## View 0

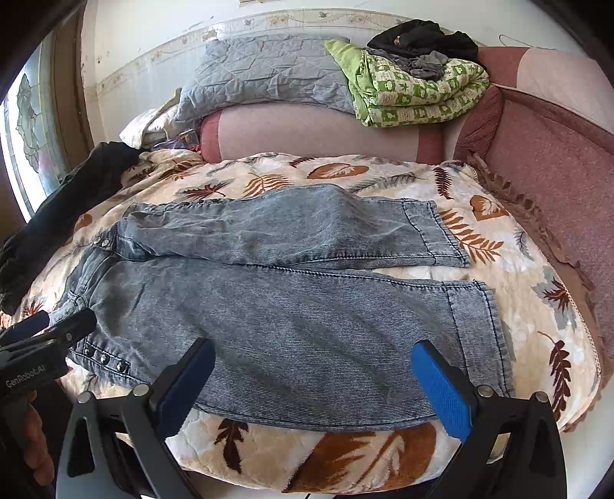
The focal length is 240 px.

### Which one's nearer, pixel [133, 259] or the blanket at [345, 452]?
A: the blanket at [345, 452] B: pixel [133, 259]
A: the blanket at [345, 452]

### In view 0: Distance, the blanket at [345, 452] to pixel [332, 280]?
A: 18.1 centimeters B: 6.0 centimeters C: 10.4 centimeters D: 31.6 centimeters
A: 18.1 centimeters

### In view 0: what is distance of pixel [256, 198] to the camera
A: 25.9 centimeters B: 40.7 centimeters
B: 40.7 centimeters

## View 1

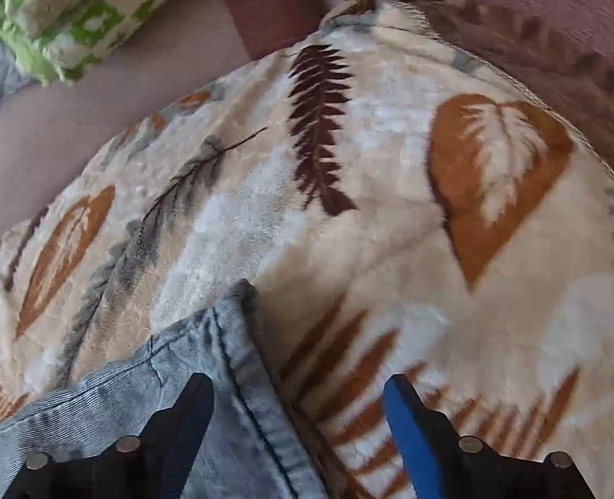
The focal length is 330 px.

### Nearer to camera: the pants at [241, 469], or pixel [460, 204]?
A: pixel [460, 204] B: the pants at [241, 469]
B: the pants at [241, 469]

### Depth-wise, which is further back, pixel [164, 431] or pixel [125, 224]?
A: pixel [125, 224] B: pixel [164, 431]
A: pixel [125, 224]

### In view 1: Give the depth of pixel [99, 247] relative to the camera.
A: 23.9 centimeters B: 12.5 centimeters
A: 23.9 centimeters

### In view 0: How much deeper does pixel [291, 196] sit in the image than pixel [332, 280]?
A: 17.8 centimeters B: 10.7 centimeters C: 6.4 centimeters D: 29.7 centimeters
B: 10.7 centimeters

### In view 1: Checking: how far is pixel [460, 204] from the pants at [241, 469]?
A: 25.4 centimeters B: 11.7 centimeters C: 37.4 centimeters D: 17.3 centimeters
D: 17.3 centimeters

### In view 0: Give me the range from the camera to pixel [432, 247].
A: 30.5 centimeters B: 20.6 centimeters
A: 30.5 centimeters

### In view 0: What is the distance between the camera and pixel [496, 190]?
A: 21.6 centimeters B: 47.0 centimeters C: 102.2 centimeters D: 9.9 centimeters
B: 47.0 centimeters

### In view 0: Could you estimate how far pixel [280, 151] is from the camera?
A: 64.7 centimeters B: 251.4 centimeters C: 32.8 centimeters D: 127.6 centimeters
A: 64.7 centimeters

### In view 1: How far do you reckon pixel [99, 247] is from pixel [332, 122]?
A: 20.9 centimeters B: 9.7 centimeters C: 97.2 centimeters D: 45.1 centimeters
A: 20.9 centimeters

